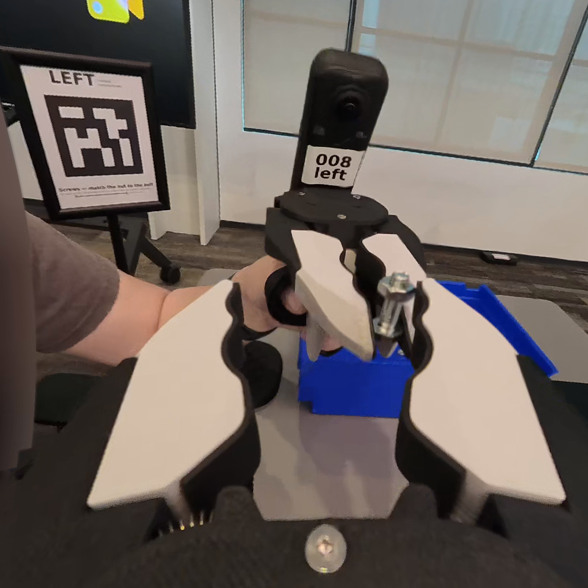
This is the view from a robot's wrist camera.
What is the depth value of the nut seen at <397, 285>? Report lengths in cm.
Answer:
14.1 cm
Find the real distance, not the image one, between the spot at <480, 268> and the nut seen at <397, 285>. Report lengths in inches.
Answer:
117.9 in
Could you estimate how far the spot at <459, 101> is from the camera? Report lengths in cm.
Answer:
251.7 cm
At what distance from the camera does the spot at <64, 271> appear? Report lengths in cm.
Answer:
37.0 cm
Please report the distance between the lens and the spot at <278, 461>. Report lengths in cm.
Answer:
38.4 cm
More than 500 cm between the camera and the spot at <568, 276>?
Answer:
No
